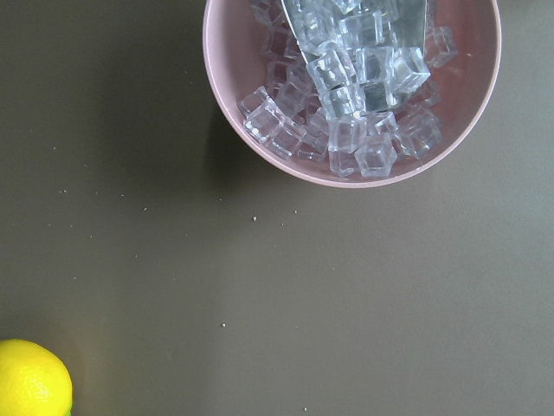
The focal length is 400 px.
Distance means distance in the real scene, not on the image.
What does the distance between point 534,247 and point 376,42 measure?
24.4 cm

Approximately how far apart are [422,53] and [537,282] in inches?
9.47

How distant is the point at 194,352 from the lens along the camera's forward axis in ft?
1.188

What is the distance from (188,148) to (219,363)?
19.6 cm

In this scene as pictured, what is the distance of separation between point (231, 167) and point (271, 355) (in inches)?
6.85

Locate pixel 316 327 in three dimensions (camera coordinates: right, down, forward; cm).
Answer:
(3.5, 10.9, 36.3)

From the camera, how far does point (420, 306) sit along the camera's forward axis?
14.34 inches

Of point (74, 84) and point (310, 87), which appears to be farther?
point (74, 84)

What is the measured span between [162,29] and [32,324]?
0.955 feet

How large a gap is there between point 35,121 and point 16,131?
1.9 cm

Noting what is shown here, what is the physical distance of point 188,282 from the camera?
36.2cm

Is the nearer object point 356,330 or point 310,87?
point 310,87

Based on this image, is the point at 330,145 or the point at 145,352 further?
the point at 145,352

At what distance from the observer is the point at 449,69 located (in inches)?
12.37

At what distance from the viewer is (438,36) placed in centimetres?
30.8

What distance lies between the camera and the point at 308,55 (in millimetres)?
277

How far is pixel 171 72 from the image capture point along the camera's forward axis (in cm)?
36.2

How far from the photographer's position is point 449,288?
364mm

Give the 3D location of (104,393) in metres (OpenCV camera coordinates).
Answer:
(-0.157, 0.168, 0.361)

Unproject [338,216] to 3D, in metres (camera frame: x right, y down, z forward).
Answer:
(0.055, 0.009, 0.363)

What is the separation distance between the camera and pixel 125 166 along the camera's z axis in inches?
14.21
